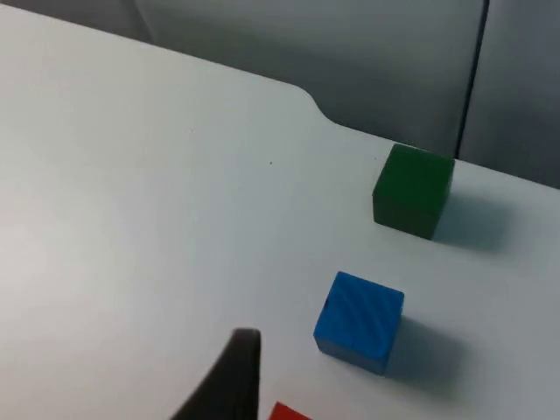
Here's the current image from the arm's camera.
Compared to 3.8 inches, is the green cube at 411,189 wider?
No

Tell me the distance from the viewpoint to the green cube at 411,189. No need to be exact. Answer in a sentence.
The z-distance from the camera to the green cube at 411,189 is 41 centimetres.

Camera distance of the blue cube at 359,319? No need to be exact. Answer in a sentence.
In this image, the depth of the blue cube at 359,319 is roughly 36 centimetres.

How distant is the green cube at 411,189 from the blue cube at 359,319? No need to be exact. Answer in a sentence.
The 3D distance between the blue cube at 359,319 and the green cube at 411,189 comes to 11 centimetres.

